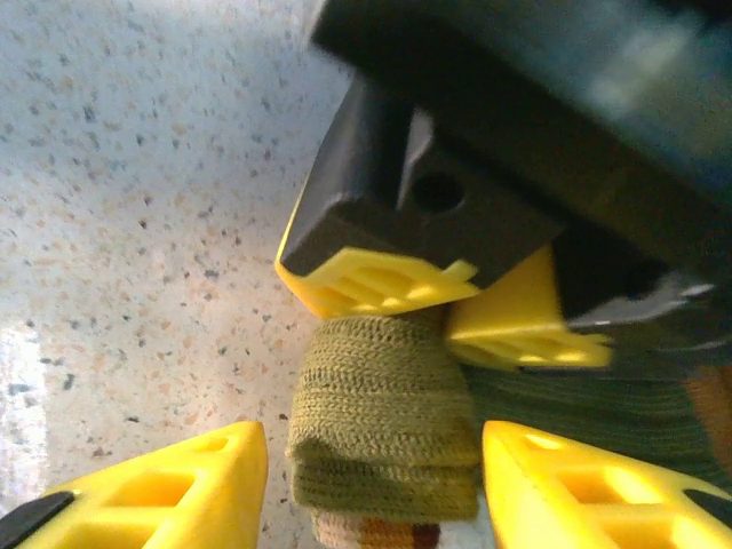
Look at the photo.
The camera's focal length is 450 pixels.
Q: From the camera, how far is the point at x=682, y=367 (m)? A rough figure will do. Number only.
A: 0.07
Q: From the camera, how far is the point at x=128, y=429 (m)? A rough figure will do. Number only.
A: 0.11
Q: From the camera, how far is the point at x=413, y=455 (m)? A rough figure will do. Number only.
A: 0.09
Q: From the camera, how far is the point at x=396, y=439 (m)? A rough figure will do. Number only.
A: 0.09
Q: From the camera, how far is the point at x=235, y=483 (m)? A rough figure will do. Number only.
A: 0.07
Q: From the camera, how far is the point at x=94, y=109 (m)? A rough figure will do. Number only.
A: 0.14
